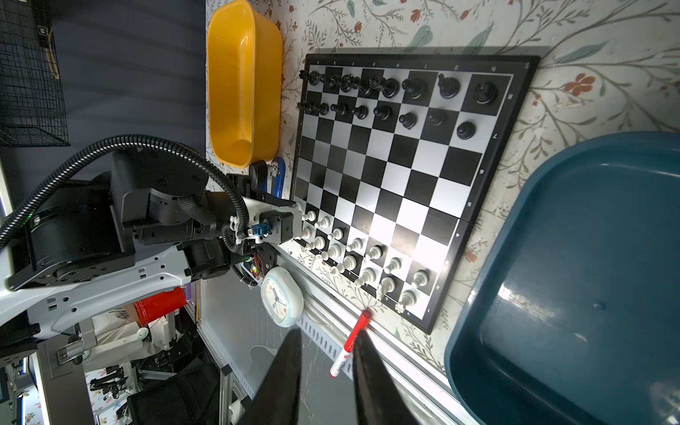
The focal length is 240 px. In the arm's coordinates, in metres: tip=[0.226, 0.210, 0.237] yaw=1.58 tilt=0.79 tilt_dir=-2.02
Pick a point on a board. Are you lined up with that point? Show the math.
Board: at (397, 183)
Spot straight below the gripper: (459, 234)
Gap right in the picture ≈ -0.071 m
Gap up in the picture ≈ 0.048 m
Picture right, in the arm's axes = (cos(yaw), sin(yaw)) = (cos(1.58), sin(1.58)) = (-0.009, 1.000)
Picture up, in the arm's axes = (-sin(yaw), cos(yaw)) = (-1.000, -0.009)
Move = gap right × picture right + gap up × picture up = -0.071 × (-0.009, 1.000) + 0.048 × (-1.000, -0.009) = (-0.047, -0.071) m
Goal = tip + move = (0.226, 0.210) + (-0.047, -0.071) = (0.179, 0.139) m
Distance to move = √((-0.047)² + (-0.071)²) = 0.085 m
Lined up (within 0.02 m)? 0.085 ≥ 0.02, so no
